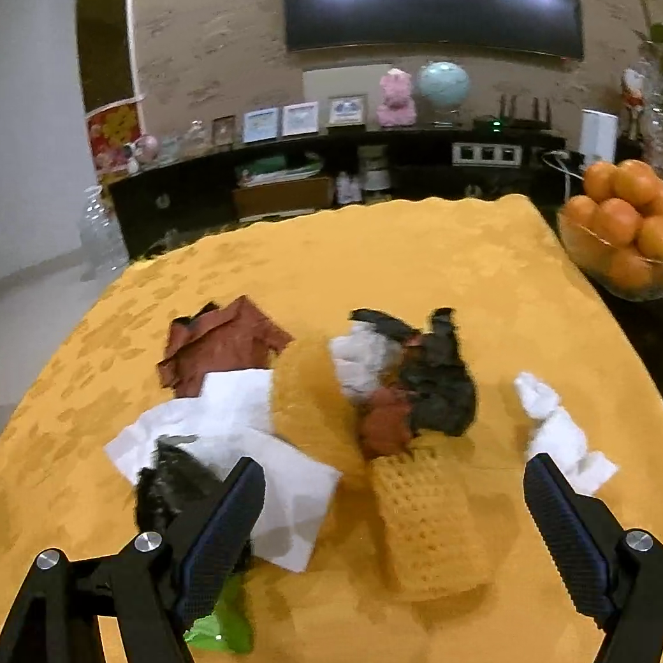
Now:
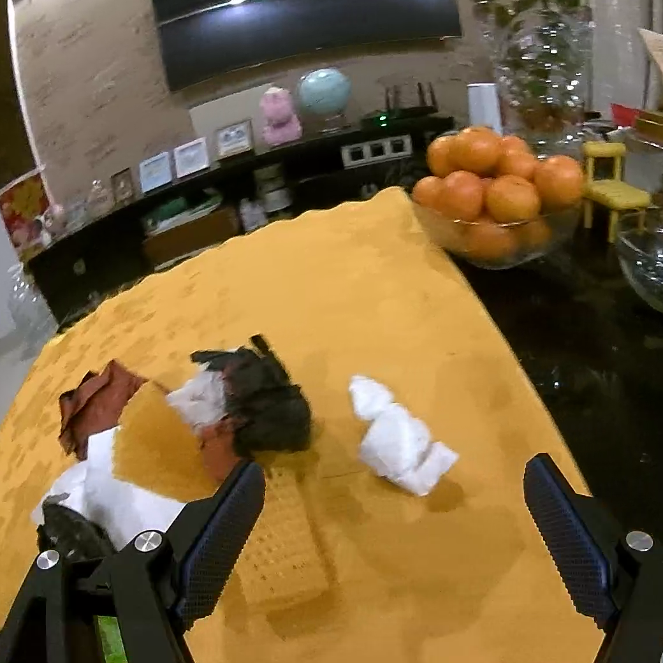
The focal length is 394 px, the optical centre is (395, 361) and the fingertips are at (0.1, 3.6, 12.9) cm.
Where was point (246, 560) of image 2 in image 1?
[403, 543]
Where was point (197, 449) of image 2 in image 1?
[353, 415]
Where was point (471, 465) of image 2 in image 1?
[621, 480]
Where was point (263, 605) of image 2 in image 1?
[411, 594]
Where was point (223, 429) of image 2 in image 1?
[399, 397]
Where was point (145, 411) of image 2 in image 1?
[312, 360]
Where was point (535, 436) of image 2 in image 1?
out of view
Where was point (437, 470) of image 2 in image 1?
[599, 478]
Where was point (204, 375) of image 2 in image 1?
[363, 336]
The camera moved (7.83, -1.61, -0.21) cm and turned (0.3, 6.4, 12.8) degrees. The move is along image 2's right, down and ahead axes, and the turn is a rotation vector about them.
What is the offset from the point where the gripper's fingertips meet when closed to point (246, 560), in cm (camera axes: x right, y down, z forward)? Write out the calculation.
In image 1: (403, 543)
Lens distortion: too large to triangulate
Depth by eye ~ 17.1 cm
Right of the camera ~ -7.5 cm
Down from the camera ~ 10.1 cm
Offset = (right, down, depth) - fingertips = (-7.5, 10.1, 17.1) - (0.1, 3.6, 12.9) = (-7.6, 6.5, 4.2) cm
Between the fingers? no
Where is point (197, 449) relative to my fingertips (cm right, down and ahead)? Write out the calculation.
In image 1: (353, 415)
Lens distortion: too large to triangulate
Depth by eye ~ 21.3 cm
Right of the camera ~ -11.9 cm
Down from the camera ~ 5.4 cm
Offset = (right, down, depth) - fingertips = (-11.9, 5.4, 21.3) - (0.1, 3.6, 12.9) = (-12.0, 1.8, 8.4) cm
Between the fingers? no
